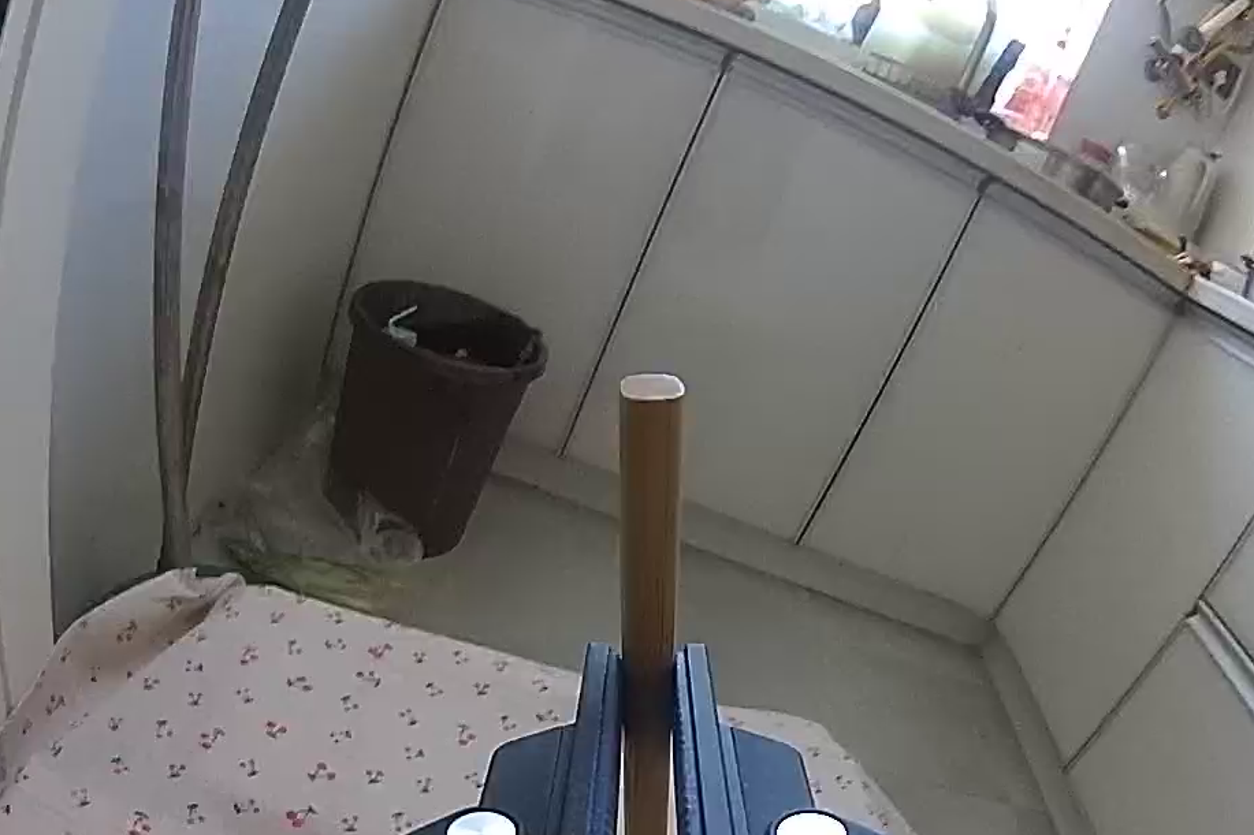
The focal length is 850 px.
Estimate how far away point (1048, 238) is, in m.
1.117
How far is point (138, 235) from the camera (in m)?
0.536
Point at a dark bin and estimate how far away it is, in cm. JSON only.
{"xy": [428, 407], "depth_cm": 95.8}
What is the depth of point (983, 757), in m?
1.178
